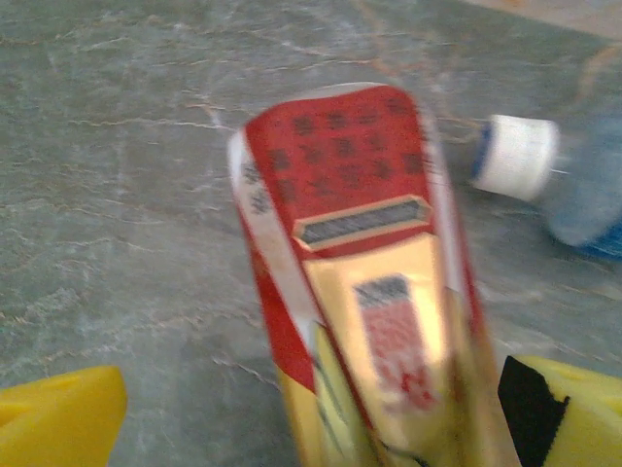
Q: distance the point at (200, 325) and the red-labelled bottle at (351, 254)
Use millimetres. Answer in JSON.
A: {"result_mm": 89}
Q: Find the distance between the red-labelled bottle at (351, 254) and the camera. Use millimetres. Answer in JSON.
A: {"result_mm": 100}
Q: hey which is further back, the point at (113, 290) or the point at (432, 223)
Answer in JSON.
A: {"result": "point at (113, 290)"}
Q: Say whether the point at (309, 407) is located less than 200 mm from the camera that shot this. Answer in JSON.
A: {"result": true}
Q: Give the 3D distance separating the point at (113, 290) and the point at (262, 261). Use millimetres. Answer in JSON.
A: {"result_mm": 92}
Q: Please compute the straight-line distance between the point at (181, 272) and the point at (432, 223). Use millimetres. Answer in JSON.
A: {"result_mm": 109}
